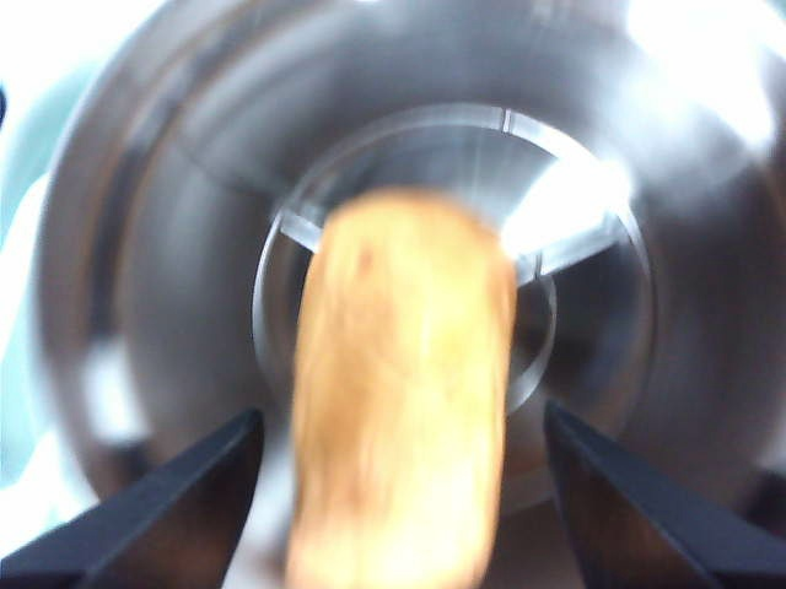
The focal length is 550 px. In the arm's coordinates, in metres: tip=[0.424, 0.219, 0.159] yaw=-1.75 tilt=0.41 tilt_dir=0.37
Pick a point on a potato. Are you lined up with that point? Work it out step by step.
Potato: at (405, 393)
Spot straight below the gripper: (407, 425)
Offset right in the image: about 0.003 m
Offset up in the image: about 0.011 m
Image right, in the arm's axes = (cos(yaw), sin(yaw)) = (cos(-1.75), sin(-1.75)) = (-0.178, -0.984)
Image up, in the arm's axes = (-sin(yaw), cos(yaw)) = (0.984, -0.178)
Move = offset right * image right + offset up * image up = 0.003 * (-0.178, -0.984) + 0.011 * (0.984, -0.178) = (0.010, -0.005) m
Goal = tip + move = (0.424, 0.219) + (0.010, -0.005) = (0.434, 0.214) m
Length of the move = sqrt(0.010^2 + (-0.005)^2) = 0.011 m
Lined up (within 0.02 m)? 0.011 < 0.02, so yes
